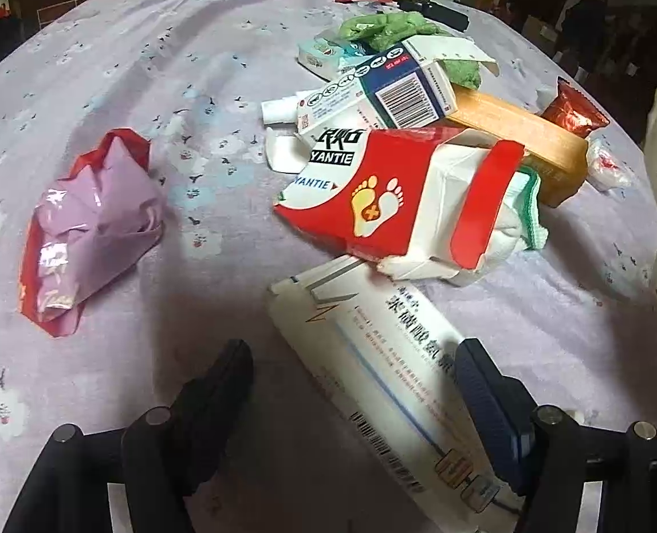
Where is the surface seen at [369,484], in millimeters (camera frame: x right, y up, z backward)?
(13, -75, -104)

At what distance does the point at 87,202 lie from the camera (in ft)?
0.325

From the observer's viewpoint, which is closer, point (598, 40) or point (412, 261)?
point (412, 261)

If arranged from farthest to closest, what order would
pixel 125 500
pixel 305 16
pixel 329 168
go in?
pixel 305 16 > pixel 329 168 > pixel 125 500

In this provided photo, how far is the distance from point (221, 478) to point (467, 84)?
26.6 centimetres

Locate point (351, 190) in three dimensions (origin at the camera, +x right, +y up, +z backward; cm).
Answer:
(0.9, 3.0, -13.5)

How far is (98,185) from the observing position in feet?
0.333

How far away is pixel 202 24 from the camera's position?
307mm

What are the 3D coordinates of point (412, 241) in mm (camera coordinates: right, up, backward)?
(29, 9, -121)

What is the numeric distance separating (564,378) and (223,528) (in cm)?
15.3

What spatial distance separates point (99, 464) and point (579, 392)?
18.4 cm

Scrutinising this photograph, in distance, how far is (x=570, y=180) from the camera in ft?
0.535

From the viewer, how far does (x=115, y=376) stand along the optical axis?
113mm

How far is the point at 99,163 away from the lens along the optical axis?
0.104 m

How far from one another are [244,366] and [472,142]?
119 mm

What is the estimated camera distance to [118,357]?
117mm

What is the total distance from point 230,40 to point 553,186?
309 mm

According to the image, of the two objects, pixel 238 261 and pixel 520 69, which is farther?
pixel 520 69

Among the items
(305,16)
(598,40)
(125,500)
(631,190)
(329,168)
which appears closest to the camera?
(125,500)

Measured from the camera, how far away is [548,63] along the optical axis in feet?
1.369

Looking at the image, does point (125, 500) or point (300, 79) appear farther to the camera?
point (300, 79)

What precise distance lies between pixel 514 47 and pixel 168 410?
0.617m

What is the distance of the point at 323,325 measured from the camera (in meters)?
0.137
